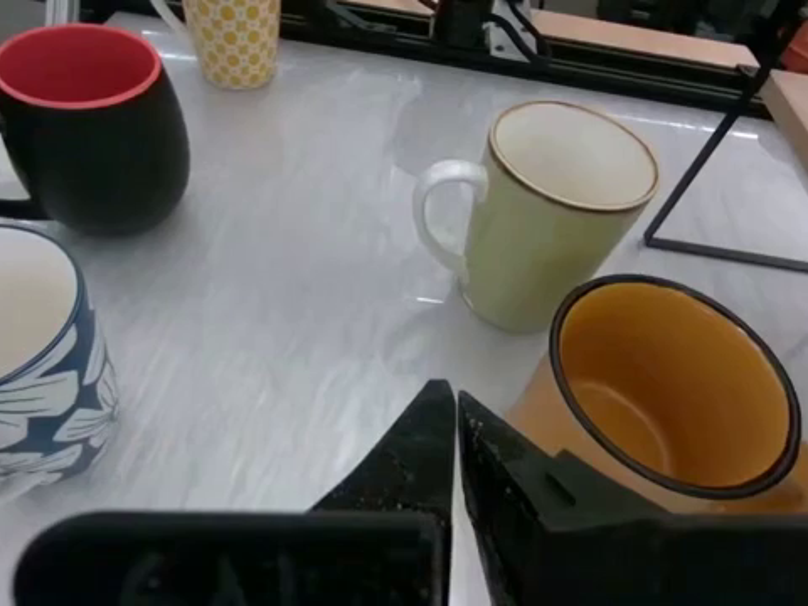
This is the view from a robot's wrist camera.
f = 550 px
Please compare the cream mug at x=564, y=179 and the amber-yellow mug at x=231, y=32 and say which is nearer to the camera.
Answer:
The cream mug.
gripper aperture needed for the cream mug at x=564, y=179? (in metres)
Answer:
Approx. 0.085 metres.
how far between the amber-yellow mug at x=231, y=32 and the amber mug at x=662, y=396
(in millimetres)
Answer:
Approx. 423 millimetres.
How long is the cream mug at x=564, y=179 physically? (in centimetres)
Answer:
Approx. 12.7 centimetres.
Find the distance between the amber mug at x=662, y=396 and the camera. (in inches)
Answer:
Approx. 11.8 inches.
